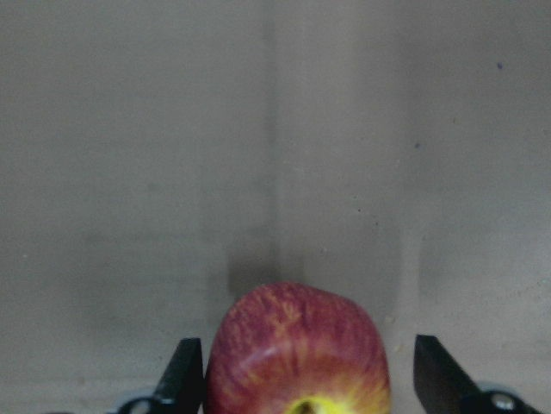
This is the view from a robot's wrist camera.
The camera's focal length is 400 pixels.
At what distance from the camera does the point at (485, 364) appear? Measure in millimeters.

roughly 184 mm

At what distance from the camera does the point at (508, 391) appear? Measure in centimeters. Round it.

roughly 19 cm

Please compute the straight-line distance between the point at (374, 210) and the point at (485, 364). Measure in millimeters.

roughly 90 mm

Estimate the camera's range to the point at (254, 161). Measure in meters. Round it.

roughly 0.17 m

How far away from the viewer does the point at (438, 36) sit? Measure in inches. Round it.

roughly 7 in

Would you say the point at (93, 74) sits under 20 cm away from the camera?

yes

